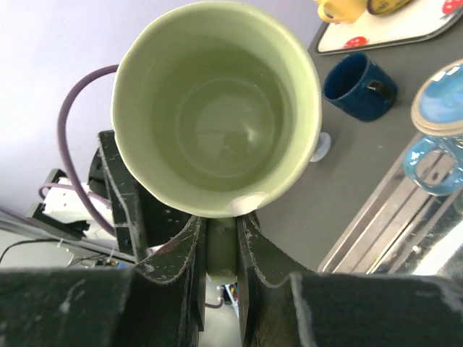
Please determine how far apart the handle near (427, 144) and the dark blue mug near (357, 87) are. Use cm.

17.9 cm

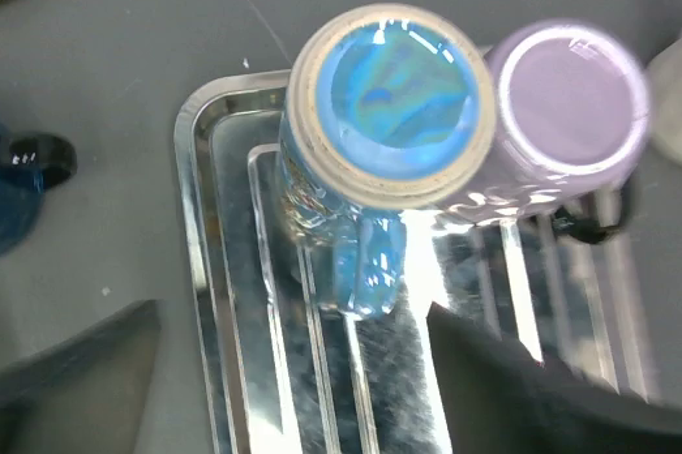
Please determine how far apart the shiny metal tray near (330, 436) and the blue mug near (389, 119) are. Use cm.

18.8 cm

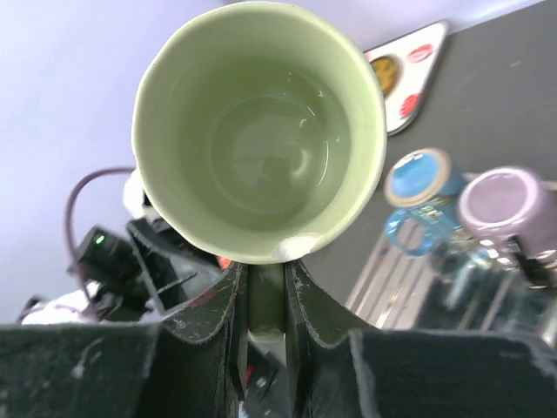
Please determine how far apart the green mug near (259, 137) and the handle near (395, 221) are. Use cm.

31.9 cm

